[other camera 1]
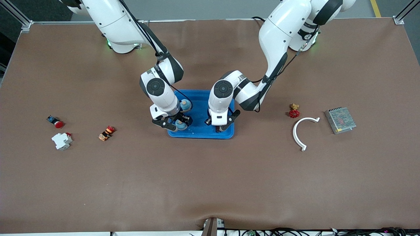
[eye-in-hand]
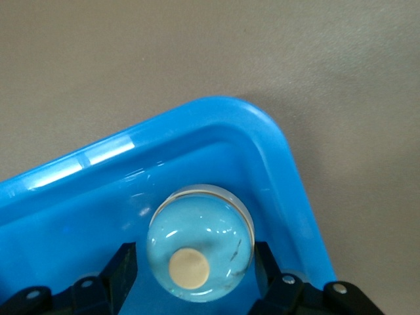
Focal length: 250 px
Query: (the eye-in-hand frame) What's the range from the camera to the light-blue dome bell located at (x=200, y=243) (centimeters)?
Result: Around 11.6 cm.
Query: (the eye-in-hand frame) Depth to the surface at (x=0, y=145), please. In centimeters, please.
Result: Around 18.1 cm.
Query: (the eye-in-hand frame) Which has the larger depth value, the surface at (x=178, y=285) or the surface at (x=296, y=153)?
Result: The surface at (x=296, y=153).
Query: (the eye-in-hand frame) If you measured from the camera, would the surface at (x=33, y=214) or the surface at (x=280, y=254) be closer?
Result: The surface at (x=280, y=254).
